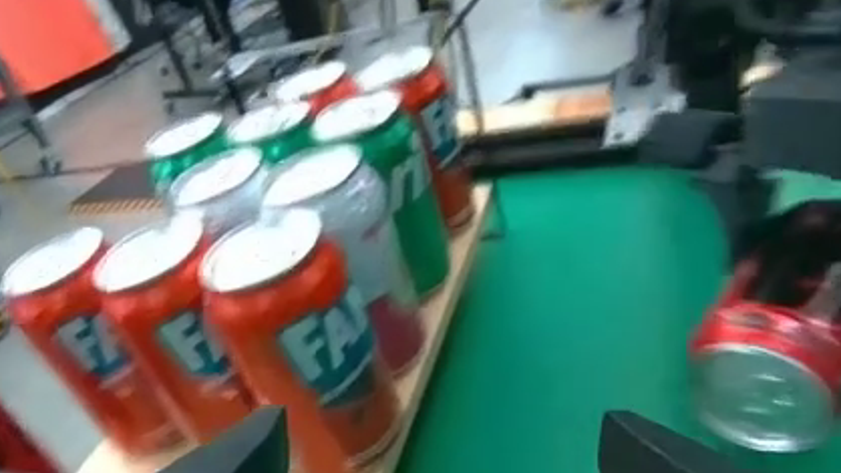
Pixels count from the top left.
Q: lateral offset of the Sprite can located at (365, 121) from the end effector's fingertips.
2.3 cm to the left
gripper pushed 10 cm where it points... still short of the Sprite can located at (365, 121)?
yes
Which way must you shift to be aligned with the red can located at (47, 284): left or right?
left
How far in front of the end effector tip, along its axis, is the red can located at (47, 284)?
20.4 cm
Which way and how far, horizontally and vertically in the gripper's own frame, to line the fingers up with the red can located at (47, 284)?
17.5 cm to the left, 3.5 cm down
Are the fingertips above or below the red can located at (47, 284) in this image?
below
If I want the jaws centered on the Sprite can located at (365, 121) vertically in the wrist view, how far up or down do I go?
3.6 cm up
